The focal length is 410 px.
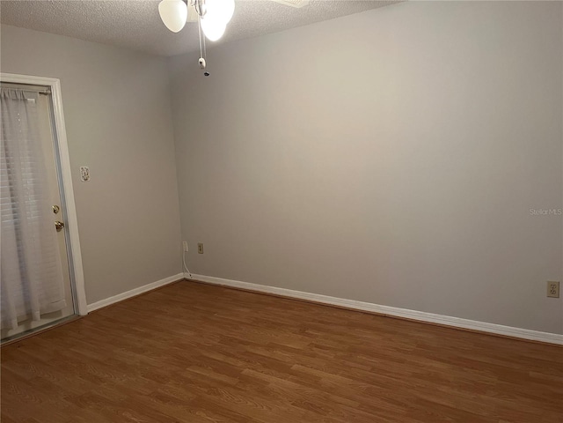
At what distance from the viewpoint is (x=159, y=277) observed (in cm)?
458

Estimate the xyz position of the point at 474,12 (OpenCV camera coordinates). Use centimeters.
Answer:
(134, -138, 284)

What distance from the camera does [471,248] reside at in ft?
10.1

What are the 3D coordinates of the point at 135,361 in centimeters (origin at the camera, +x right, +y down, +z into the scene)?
(-104, 106, 290)

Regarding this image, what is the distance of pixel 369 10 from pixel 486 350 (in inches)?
105

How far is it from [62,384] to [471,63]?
3.51 m

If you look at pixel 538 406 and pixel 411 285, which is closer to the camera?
pixel 538 406

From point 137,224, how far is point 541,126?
12.0ft

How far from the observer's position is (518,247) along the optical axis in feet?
9.50

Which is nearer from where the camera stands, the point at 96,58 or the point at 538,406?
the point at 538,406

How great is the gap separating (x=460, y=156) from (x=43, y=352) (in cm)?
345

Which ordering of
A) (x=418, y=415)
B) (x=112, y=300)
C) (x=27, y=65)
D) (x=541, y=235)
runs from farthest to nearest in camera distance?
(x=112, y=300)
(x=27, y=65)
(x=541, y=235)
(x=418, y=415)

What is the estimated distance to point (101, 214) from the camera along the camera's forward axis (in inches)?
156

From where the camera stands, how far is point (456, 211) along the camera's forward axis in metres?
3.09

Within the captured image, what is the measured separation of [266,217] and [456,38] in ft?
7.33

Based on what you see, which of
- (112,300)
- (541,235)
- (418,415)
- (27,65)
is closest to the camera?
(418,415)

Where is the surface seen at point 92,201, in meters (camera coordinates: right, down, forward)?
(-1.79, -0.10, 3.88)

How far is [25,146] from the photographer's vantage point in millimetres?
3373

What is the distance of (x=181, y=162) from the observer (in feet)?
15.2

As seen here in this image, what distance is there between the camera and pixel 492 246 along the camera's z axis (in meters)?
2.99

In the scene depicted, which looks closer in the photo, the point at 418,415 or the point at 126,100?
the point at 418,415

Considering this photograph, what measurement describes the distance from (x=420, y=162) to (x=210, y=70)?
92.1 inches

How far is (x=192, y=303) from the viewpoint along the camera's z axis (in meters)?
4.03
